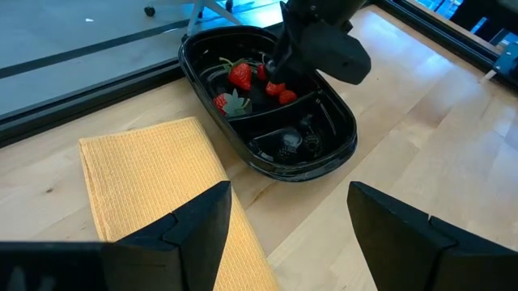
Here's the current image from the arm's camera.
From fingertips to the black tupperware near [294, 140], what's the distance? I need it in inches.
8.1

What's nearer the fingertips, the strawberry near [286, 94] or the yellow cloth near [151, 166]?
yellow cloth

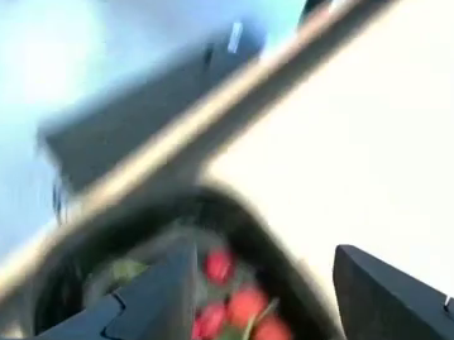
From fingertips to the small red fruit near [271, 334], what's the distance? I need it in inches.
5.4

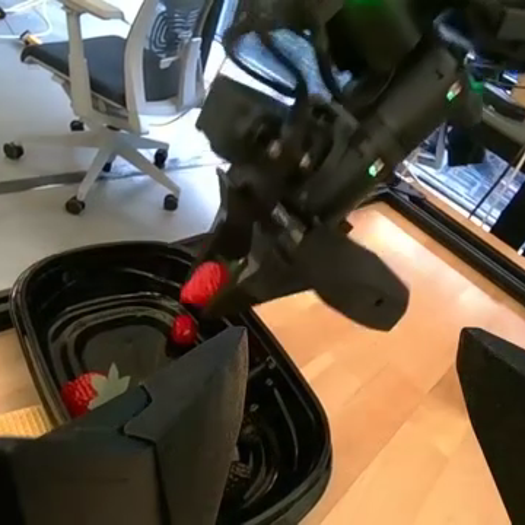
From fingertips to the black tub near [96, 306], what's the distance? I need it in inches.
11.5

